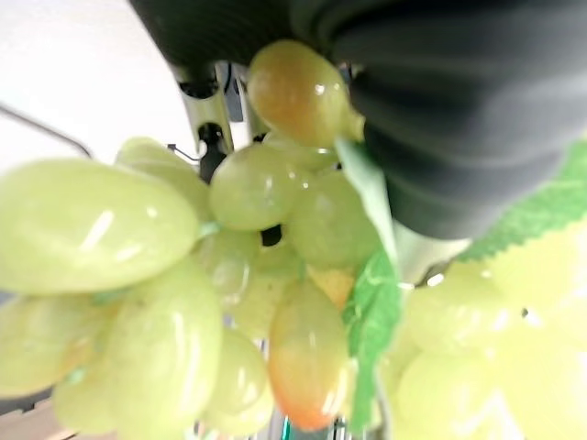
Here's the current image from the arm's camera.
> I want to know how far the surface at (331, 155) is from the camera. Roughly is fine.
0.09 meters
> I want to know how far the surface at (551, 220) is from the camera. Roughly is fine.
0.08 meters
> I want to know how far the surface at (181, 346) is from the camera. Roughly is fine.
0.07 meters
> I want to know how far the surface at (71, 351) is from the camera. Roughly is fine.
0.08 meters
